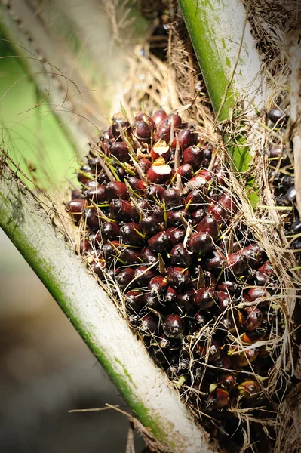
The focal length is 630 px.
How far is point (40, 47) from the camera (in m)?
0.974
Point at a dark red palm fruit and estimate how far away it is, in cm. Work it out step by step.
Pixel: (123, 211)
Opposite edges: (109, 204), (138, 218)
Size in pixels = sqrt((138 - 109)^2 + (218 - 204)^2) = 32 px
Physical size ≈ 3.7 cm
Depth = focal length * physical size / size in pixels = 630 * 3.7 / 32 = 72.8 cm
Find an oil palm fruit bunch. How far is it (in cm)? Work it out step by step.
Pixel: (179, 255)
Opposite edges: (118, 117), (244, 405)
Size in pixels = sqrt((244 - 118)^2 + (405 - 117)^2) = 314 px
Physical size ≈ 36.4 cm
Depth = focal length * physical size / size in pixels = 630 * 36.4 / 314 = 73.0 cm
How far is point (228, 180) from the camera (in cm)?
74.9
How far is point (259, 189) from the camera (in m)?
0.725
